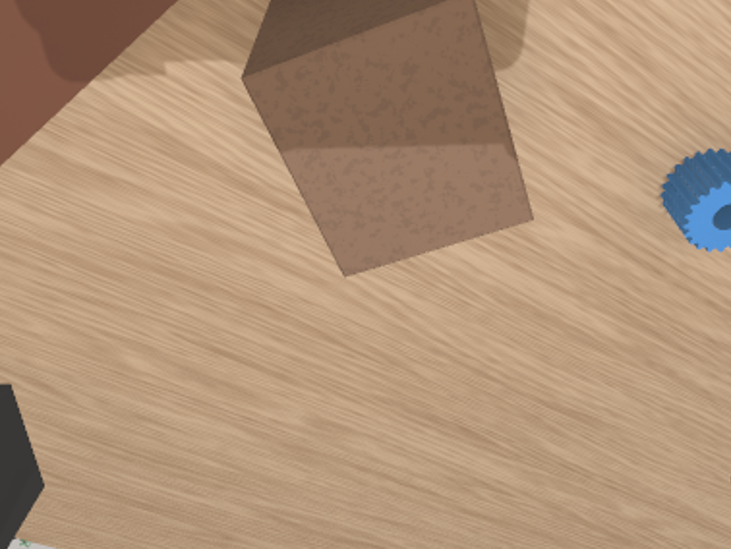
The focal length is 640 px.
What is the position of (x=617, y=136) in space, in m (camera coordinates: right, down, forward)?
(0.094, -0.051, 0.235)

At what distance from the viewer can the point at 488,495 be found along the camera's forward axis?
1.253 ft

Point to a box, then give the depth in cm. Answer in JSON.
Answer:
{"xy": [389, 107], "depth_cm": 15.5}

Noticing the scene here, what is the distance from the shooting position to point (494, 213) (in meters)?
0.17

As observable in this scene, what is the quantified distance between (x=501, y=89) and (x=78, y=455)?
0.949 ft

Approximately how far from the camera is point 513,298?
285mm

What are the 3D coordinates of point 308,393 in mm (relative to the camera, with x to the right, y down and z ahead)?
(-28, 59, 323)

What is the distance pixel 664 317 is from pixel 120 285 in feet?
0.80

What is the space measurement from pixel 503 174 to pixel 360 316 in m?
0.14

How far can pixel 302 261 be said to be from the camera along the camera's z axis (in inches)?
10.66

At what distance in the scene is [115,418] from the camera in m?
0.33

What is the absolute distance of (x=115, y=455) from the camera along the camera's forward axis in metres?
0.35

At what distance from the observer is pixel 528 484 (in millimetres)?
375

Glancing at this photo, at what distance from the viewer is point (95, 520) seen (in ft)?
1.29

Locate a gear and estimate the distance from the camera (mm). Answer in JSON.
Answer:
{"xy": [712, 190], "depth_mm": 224}
